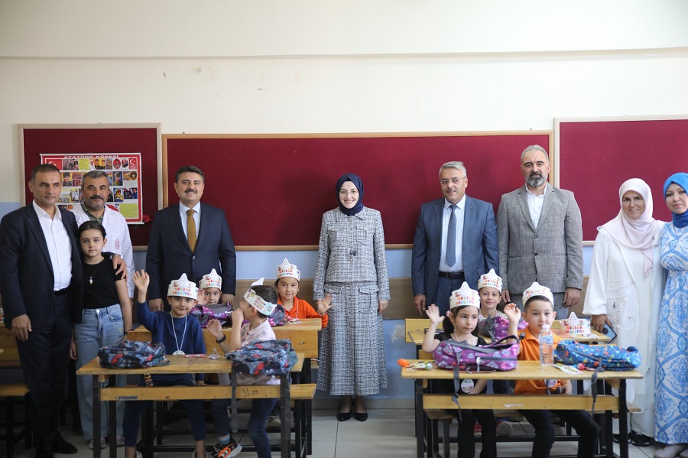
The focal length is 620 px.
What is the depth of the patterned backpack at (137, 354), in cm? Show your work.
Opposite edges: (97, 354), (165, 354)
Physical size ≈ 35.9 cm
Size in the image = 165 - 97 = 68 px
Depth = focal length · physical size / size in the image = 620 · 35.9 / 68 = 327.3 cm
